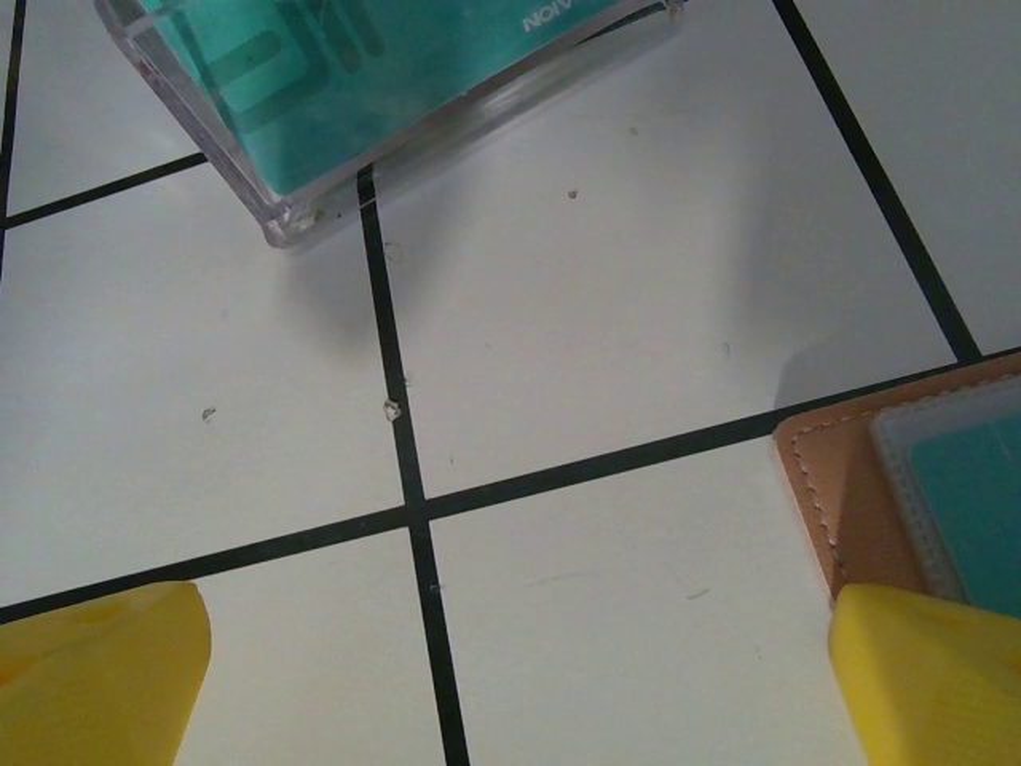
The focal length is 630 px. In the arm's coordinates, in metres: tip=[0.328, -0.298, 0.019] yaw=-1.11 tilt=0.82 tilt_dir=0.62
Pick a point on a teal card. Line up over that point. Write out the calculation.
Teal card: pixel (969, 466)
Where the gripper would land: (530, 616)
Error right in the image ~ 0.070 m
Error up in the image ~ 0.022 m
Image right, in the arm's axes = (cos(yaw), sin(yaw)) = (cos(-1.11), sin(-1.11)) = (0.445, -0.896)
Image up, in the arm's axes = (-sin(yaw), cos(yaw)) = (0.896, 0.445)
Move = error right * image right + error up * image up = 0.070 * (0.445, -0.896) + 0.022 * (0.896, 0.445) = (0.051, -0.053) m
Goal = tip + move = (0.328, -0.298) + (0.051, -0.053) = (0.379, -0.351) m
Length of the move = sqrt(0.051**2 + (-0.053)**2) = 0.074 m
Lined up already (within 0.02 m)? 0.074 >= 0.02, so no
